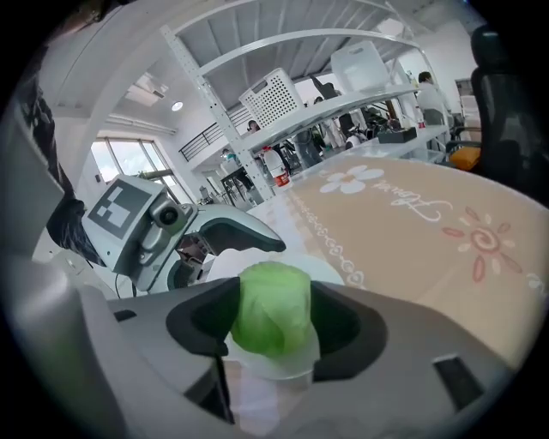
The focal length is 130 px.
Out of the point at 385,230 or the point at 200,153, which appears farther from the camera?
the point at 200,153

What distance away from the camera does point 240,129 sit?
202.65 inches

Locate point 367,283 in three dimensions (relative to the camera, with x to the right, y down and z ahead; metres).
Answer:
(0.099, 0.072, 0.114)

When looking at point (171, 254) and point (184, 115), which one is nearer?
point (171, 254)

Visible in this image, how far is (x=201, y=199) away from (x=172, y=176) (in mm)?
1708

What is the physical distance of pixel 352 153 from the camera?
922 mm

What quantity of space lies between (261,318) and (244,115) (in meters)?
6.873

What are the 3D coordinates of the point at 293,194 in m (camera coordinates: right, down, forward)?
(0.063, -0.080, 0.453)

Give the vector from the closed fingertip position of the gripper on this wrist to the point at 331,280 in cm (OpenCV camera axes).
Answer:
(6.9, 1.9, 2.3)

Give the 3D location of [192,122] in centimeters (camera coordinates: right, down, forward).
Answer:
(-380.8, -432.6, 454.1)

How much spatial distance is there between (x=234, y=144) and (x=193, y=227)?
478 millimetres

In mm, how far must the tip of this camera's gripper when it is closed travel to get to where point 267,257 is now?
133

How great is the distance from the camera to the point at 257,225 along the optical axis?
14.2cm

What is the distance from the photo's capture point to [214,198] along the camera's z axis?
15.784ft

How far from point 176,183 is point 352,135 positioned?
6.090 metres

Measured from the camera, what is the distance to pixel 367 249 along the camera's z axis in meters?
0.147

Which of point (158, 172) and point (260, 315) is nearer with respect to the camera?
point (260, 315)

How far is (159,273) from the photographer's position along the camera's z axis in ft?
0.300

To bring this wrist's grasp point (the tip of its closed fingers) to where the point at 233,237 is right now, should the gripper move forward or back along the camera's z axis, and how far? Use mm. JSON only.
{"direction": "forward", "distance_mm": 51}

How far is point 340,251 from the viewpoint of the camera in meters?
0.169

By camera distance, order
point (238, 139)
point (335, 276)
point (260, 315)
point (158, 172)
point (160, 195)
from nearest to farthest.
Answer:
point (260, 315) < point (160, 195) < point (335, 276) < point (238, 139) < point (158, 172)

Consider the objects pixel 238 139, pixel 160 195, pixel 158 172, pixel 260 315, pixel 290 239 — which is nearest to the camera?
pixel 260 315

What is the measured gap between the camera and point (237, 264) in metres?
0.267

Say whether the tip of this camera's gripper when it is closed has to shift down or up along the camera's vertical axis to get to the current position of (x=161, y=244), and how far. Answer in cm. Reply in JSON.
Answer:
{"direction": "up", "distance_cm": 2.6}

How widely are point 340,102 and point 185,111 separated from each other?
707.4 centimetres

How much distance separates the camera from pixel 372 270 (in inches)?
4.80

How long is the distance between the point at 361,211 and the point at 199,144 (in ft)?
23.184
